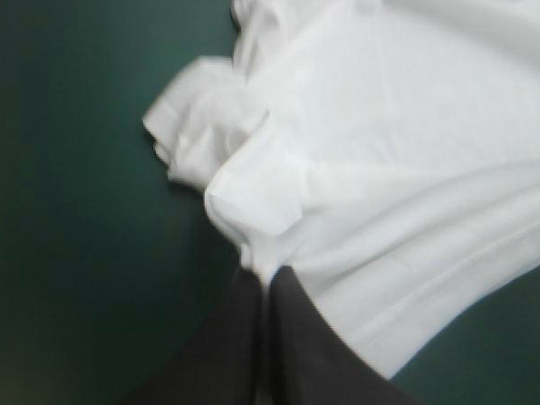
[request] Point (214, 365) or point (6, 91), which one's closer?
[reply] point (214, 365)
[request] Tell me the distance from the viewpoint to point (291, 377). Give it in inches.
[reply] approximately 2.8 inches
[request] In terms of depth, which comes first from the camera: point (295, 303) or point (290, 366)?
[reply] point (290, 366)
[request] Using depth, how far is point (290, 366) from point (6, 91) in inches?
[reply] approximately 11.5 inches
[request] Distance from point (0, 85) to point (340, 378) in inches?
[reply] approximately 11.9 inches
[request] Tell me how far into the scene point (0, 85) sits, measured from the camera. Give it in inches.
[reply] approximately 11.3 inches
